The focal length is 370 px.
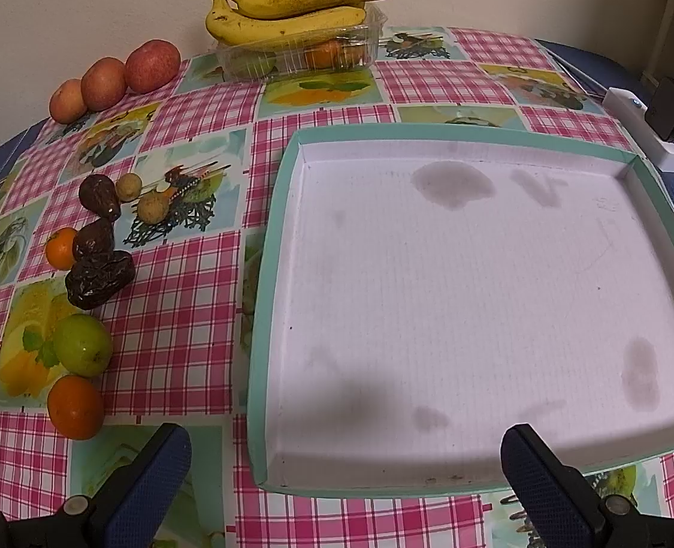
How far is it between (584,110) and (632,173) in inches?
4.13

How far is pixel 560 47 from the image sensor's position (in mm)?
420

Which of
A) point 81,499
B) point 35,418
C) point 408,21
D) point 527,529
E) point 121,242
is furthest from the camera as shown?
point 408,21

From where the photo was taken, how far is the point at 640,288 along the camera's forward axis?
0.194m

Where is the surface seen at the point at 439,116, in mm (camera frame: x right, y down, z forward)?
(87, -139, 292)

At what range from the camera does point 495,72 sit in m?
0.356

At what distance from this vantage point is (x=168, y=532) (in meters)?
0.144

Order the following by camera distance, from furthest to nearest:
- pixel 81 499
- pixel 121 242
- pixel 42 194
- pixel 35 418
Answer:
1. pixel 42 194
2. pixel 121 242
3. pixel 35 418
4. pixel 81 499

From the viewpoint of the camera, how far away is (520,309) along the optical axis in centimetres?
19.4

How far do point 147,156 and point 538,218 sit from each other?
34.3cm

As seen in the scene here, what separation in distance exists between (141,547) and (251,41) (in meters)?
0.400

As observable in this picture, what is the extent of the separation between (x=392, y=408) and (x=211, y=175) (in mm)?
230

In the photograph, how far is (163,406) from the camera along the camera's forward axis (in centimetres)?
18.5

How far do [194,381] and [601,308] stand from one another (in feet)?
0.829

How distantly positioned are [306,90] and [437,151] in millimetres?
157

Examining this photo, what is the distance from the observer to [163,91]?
409 millimetres

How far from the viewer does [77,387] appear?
166 mm

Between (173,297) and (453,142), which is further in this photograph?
(453,142)

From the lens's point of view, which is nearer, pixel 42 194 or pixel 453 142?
pixel 453 142

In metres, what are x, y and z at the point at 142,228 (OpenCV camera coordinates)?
(-0.156, -0.040, 0.265)

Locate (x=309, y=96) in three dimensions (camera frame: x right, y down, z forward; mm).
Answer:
(-27, -173, 327)

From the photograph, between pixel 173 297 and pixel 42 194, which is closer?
pixel 173 297

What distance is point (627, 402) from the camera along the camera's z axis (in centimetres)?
15.5
